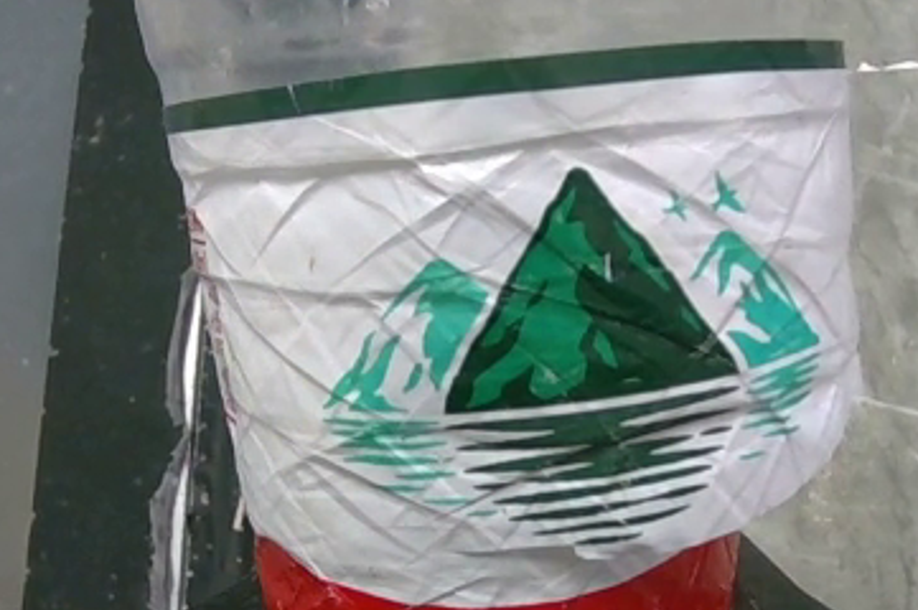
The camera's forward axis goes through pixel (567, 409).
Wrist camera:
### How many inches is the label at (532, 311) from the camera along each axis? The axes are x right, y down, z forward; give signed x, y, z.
(-0.1, -0.3, 2.7)

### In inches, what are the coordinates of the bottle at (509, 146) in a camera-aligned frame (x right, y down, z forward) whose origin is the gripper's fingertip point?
(0.1, -1.4, -3.2)

